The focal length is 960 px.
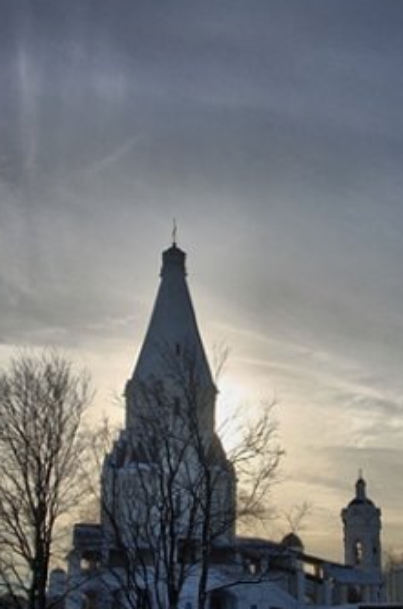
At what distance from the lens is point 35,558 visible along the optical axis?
28.7m

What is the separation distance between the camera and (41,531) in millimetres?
28487

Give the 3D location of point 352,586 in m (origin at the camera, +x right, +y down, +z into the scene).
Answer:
(11.04, 20.64, 68.45)

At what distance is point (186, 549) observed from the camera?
2635 cm

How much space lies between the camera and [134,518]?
30.7 meters

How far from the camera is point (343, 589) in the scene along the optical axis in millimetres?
67169

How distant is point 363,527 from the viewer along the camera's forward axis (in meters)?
73.0

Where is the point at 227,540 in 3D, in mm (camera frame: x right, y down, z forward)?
(1280, 11890, 47323)

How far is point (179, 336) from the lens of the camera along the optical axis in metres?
47.6

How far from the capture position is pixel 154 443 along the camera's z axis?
26.5 m

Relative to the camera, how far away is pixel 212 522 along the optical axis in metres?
26.6

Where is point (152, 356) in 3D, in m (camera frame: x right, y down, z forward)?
(-2.38, 2.63, 46.82)
